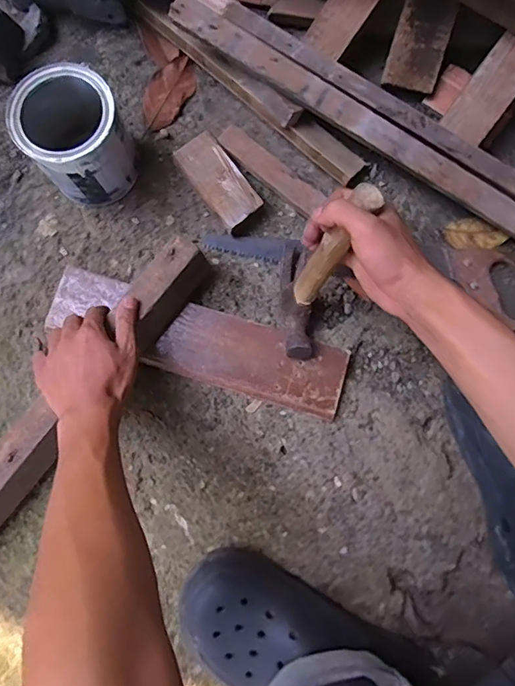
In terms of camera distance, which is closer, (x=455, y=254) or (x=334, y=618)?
(x=334, y=618)

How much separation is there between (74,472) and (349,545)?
353 millimetres

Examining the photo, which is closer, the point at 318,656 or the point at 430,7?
the point at 318,656

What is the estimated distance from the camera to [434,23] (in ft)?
1.821

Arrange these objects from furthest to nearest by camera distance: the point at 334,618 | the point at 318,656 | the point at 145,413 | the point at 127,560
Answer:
the point at 145,413 → the point at 334,618 → the point at 318,656 → the point at 127,560

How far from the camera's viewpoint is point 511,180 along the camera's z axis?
1.765ft

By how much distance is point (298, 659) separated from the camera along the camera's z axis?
0.485 metres

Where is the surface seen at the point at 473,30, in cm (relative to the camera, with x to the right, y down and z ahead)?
(26.5, -38.5, 57.7)

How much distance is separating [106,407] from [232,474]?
0.206 meters

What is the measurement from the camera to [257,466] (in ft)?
1.929

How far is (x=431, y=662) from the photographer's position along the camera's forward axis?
1.973 ft

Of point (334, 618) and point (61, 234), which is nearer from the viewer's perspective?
point (334, 618)

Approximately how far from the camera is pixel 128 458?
580 mm

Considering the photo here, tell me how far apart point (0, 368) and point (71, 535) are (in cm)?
34.3

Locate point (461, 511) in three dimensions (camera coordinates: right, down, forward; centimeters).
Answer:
(22.9, 18.7, 59.6)

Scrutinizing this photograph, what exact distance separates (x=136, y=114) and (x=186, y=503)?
0.482m

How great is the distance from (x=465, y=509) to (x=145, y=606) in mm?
427

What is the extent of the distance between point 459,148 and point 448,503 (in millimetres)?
400

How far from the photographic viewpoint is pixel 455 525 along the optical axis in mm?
593

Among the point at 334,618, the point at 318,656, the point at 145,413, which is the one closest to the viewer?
the point at 318,656

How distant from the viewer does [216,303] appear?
59.8 cm

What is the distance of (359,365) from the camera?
611 mm

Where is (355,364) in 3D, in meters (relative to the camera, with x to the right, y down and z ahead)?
(0.117, 0.023, 0.610)
